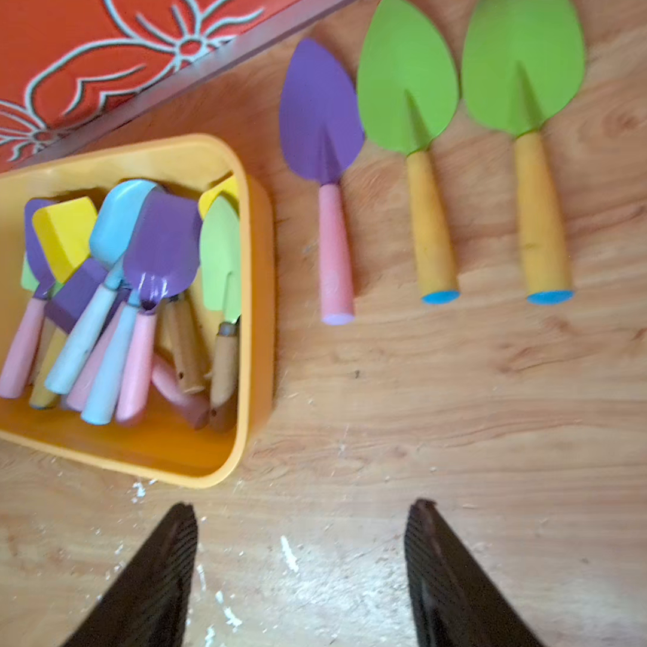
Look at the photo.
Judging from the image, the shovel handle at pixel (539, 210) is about 10 cm long.
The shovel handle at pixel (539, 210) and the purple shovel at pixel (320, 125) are 18 cm apart.
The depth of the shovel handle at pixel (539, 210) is 24 cm.
